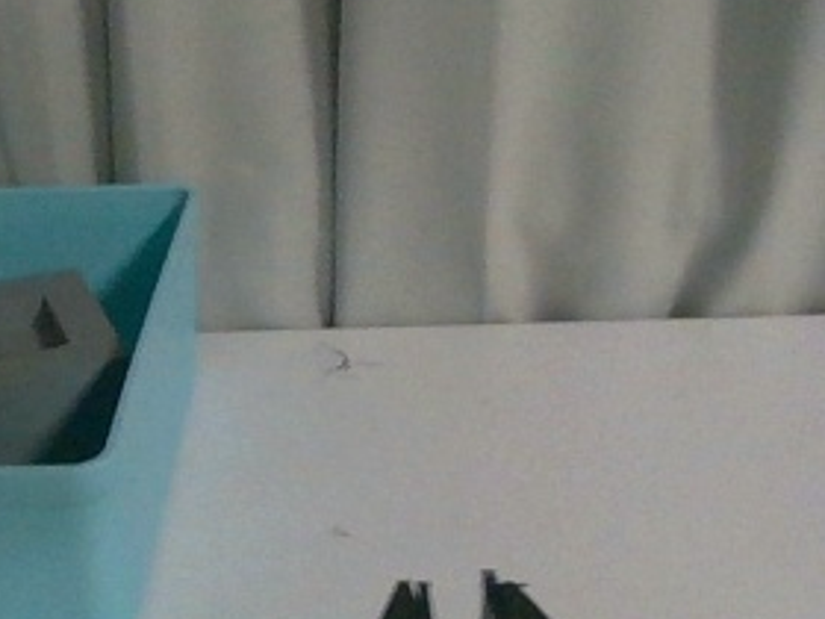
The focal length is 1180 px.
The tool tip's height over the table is 27.0 cm.
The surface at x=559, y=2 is 18.4 cm above the table.
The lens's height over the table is 34.1 cm.
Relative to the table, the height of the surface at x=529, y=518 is 0.0 cm.
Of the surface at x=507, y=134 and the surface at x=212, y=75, the surface at x=507, y=134 is lower.
